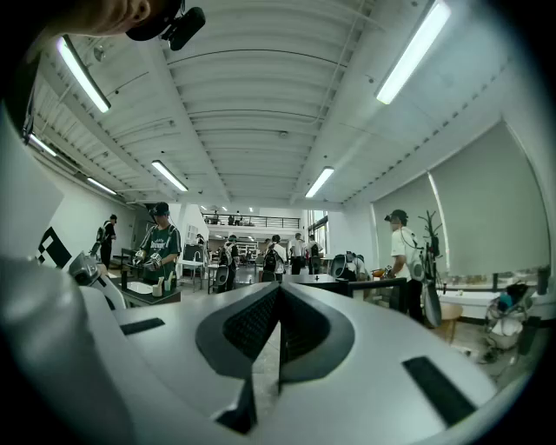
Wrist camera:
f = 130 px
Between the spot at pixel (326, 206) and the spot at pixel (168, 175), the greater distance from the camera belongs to the spot at pixel (326, 206).
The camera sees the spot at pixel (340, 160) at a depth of 2.2 m.
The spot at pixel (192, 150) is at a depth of 1.8 m.
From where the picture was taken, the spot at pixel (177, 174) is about 2.5 m away.
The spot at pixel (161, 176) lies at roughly 2.6 m from the camera.
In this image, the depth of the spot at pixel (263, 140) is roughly 1.8 m.
